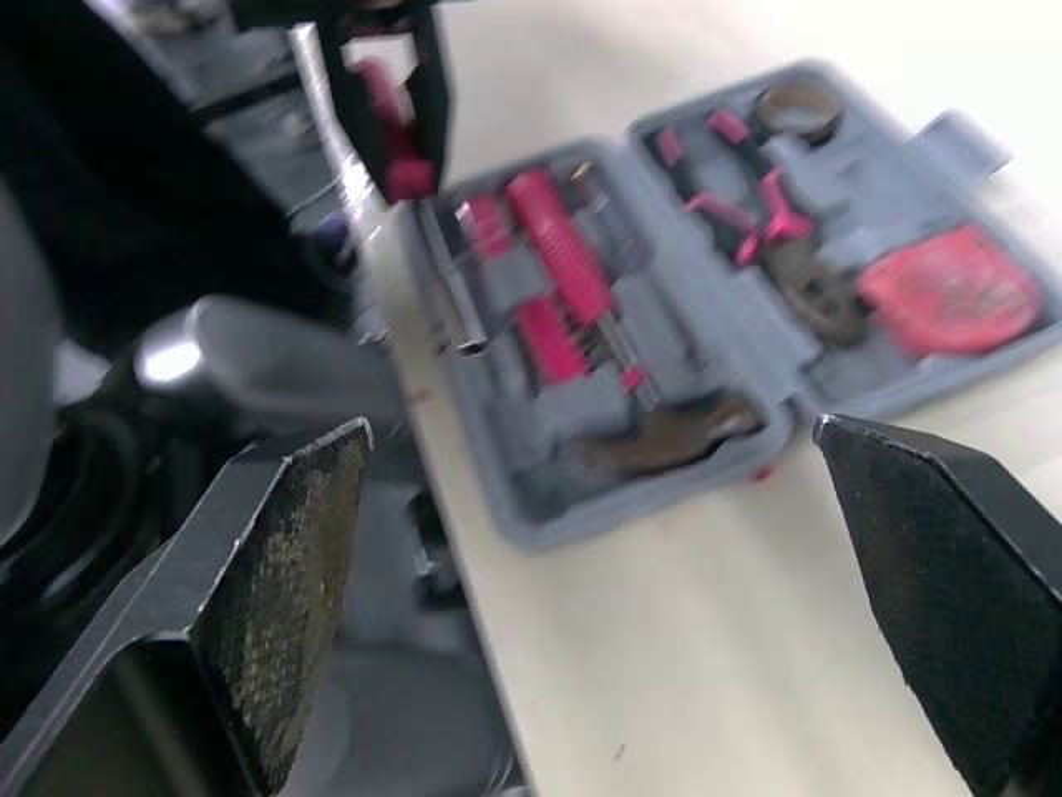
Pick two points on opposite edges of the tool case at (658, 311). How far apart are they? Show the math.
True size ≈ 24.2 cm
Endpoints: (452, 385), (973, 200)
Size in pixels = sqrt((973 - 452)^2 + (385 - 200)^2) = 553 px
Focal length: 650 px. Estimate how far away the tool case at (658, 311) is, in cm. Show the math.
Depth = focal length * true size / size in pixels = 650 * 24.2 / 553 = 28.4 cm
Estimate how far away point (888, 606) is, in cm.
8.2
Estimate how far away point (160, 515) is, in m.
0.331
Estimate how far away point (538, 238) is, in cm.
31.5
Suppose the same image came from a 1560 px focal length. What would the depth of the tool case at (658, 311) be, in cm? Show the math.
Depth = focal length * true size / size in pixels = 1560 * 24.2 / 553 = 68.3 cm
